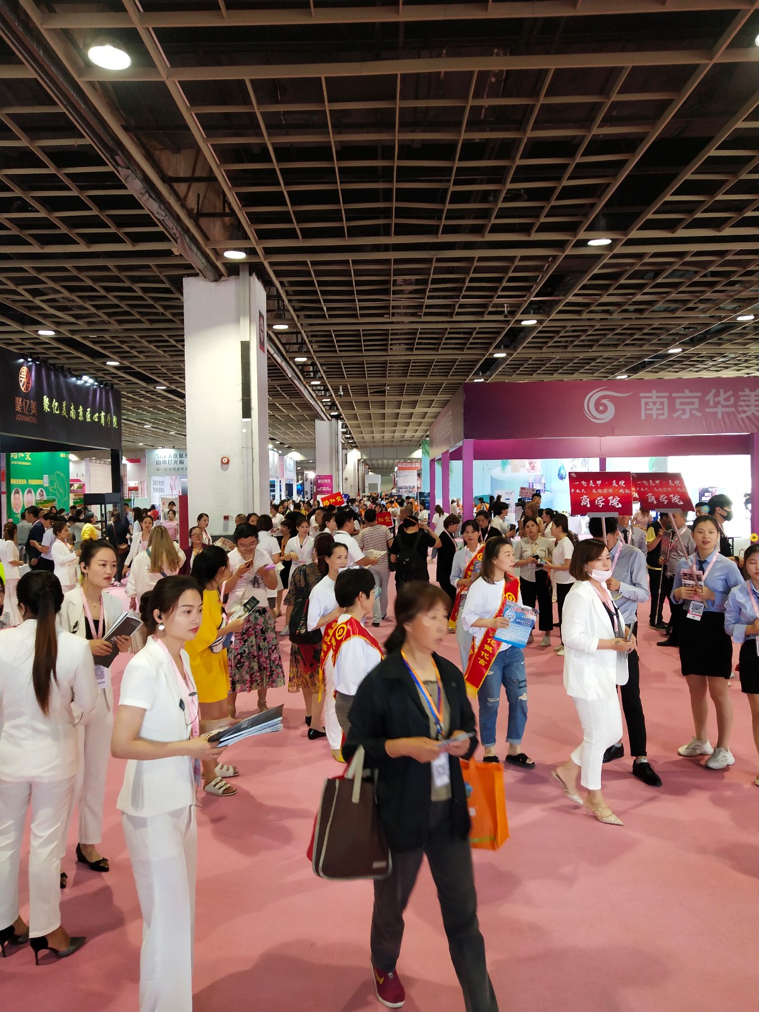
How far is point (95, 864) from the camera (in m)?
4.537
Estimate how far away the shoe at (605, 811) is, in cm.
511.4
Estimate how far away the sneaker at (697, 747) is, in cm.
634.4
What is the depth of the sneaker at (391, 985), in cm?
336.0
